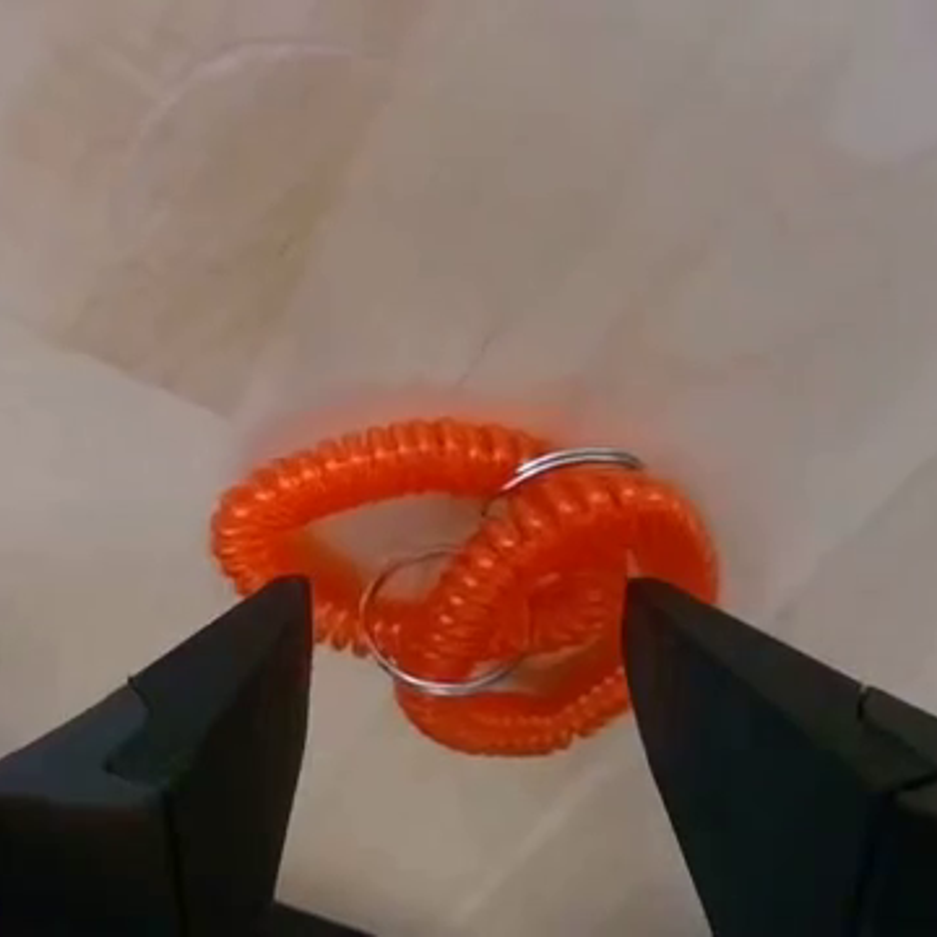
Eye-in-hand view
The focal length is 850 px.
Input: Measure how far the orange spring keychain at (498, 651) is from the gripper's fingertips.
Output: I estimate 1.0 inches.
